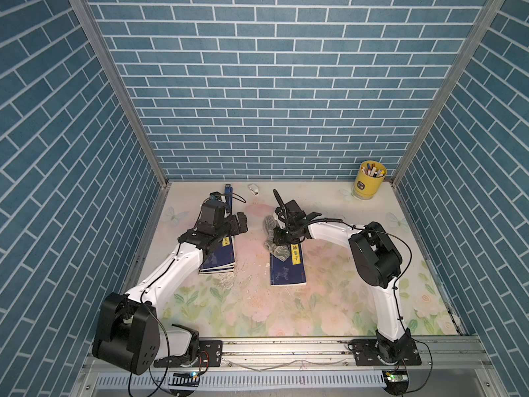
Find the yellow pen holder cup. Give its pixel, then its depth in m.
(368, 183), 1.087 m
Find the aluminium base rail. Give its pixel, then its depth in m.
(276, 368), 0.730 m
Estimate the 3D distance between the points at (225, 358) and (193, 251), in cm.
41.3
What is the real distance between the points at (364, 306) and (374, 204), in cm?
49.0
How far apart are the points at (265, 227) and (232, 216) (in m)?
0.29
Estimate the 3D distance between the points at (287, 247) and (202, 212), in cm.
43.3
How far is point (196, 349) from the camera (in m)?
0.68
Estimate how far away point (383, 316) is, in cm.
62.9
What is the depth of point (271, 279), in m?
0.90
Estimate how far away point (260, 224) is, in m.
1.05
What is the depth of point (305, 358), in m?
0.75
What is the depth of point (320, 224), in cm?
70.1
